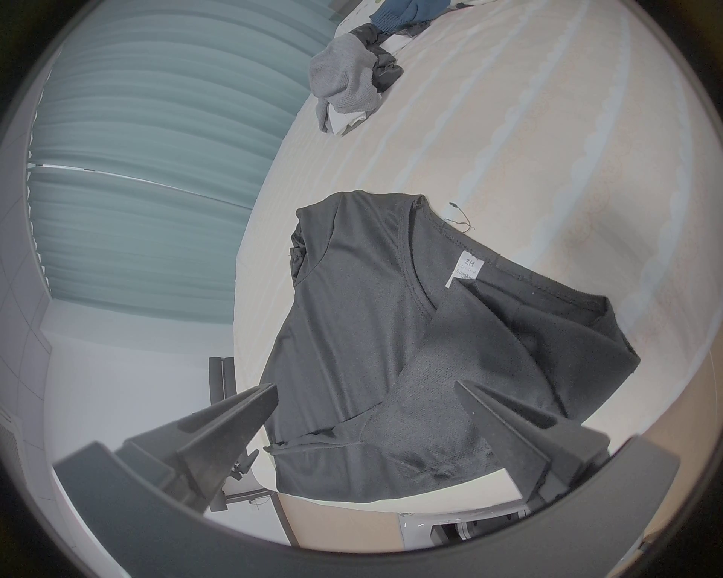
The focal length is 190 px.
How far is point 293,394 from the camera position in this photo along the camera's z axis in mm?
318

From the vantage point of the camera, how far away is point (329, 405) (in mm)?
233

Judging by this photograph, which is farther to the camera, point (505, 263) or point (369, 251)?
point (369, 251)

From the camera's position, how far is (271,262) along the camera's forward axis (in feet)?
1.768

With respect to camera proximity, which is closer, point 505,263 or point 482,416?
point 482,416

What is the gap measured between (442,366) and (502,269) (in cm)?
8.3

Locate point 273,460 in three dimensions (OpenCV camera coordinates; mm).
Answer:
(-229, 445, 382)

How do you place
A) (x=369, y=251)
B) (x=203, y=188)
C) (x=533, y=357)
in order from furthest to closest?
(x=203, y=188) > (x=369, y=251) > (x=533, y=357)

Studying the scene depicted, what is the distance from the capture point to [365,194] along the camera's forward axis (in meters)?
0.223

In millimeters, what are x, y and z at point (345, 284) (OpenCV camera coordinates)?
(-19, -7, 243)

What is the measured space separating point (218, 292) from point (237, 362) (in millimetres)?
1531

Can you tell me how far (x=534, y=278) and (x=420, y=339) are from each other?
0.097 m

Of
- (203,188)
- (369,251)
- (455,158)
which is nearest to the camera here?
(455,158)

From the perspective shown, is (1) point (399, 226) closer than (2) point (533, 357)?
No

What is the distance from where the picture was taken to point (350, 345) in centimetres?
22.1

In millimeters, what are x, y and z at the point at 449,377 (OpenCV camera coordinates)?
(64, 63, 127)

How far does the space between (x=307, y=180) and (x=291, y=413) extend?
0.507 metres

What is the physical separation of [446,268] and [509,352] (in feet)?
0.262

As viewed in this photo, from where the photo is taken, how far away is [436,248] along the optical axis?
161 mm

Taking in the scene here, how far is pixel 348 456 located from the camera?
18.8cm

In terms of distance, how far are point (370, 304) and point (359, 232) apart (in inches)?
3.47

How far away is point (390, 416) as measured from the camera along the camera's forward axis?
15.2 cm

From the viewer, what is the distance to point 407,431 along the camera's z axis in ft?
0.444
